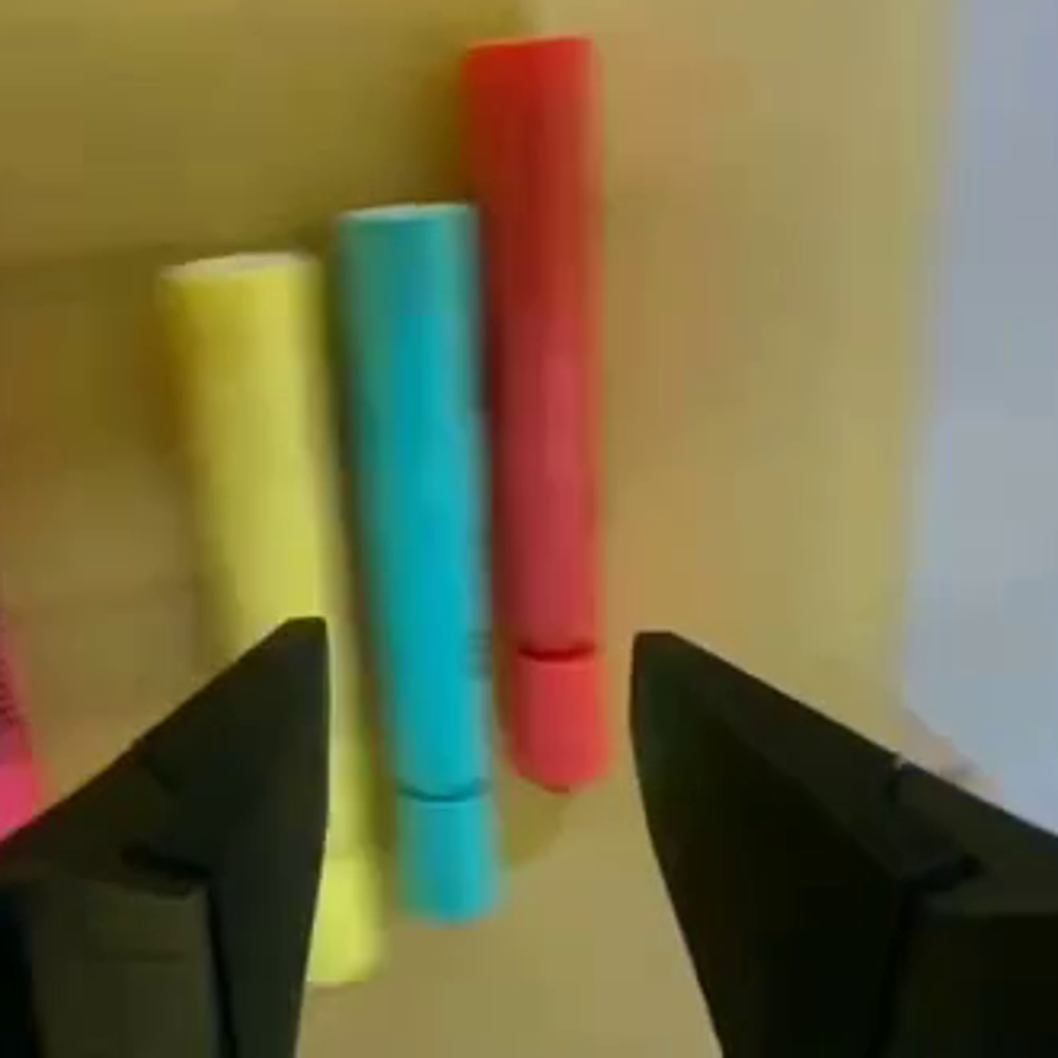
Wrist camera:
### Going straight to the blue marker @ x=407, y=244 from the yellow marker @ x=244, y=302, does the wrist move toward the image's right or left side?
Right

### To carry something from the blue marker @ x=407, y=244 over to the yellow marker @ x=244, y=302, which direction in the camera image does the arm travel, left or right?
Left

